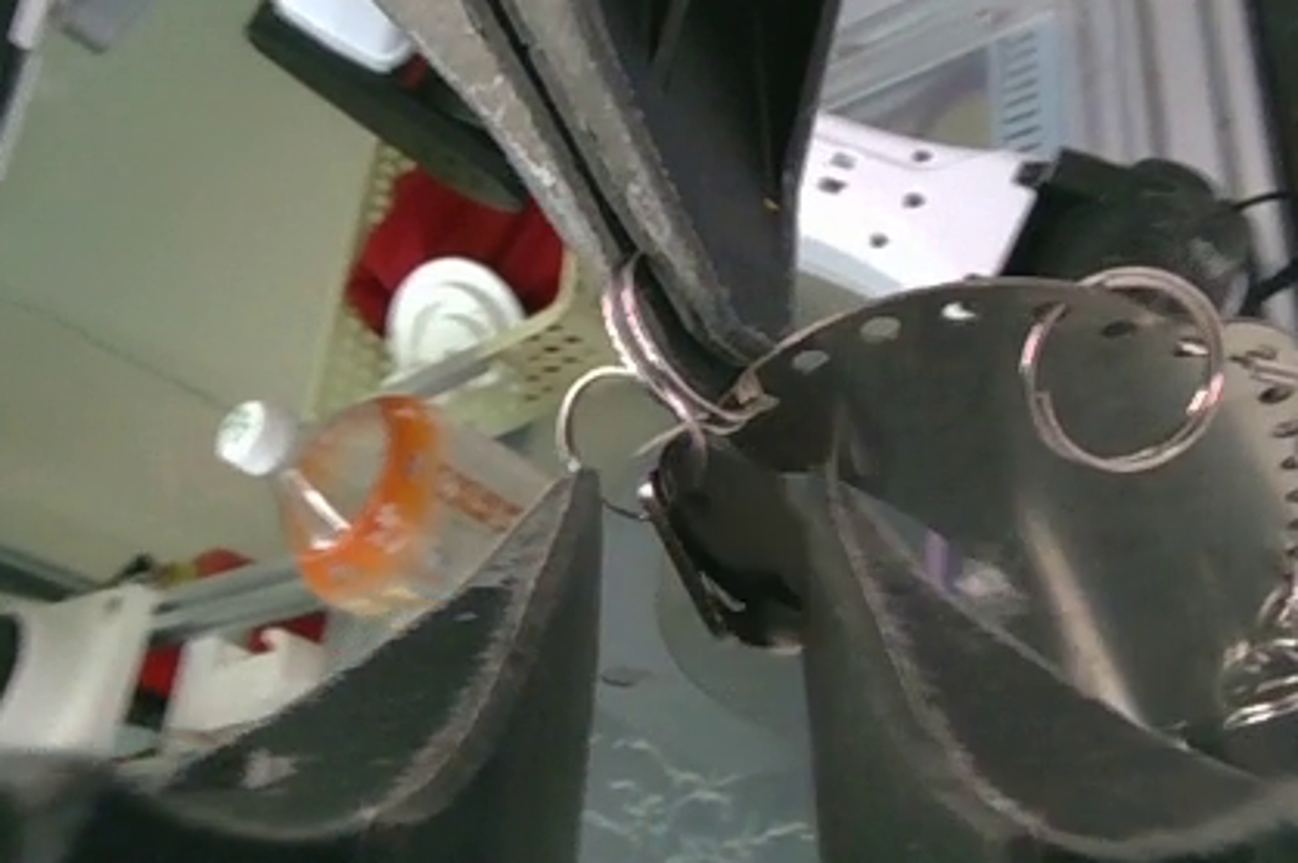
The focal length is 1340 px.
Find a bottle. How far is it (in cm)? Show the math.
Position in the image: (405, 492)
Edge pixels: (295, 560), (428, 404)
Size in the image = sqrt((428 - 295)^2 + (560 - 404)^2) = 205 px
Real size: about 9.2 cm
Distance from the camera = focal length * real size / size in the image = 1340 * 9.2 / 205 = 60.1 cm
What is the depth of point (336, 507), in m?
0.599
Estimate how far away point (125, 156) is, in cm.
133.2
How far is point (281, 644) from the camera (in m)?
0.829
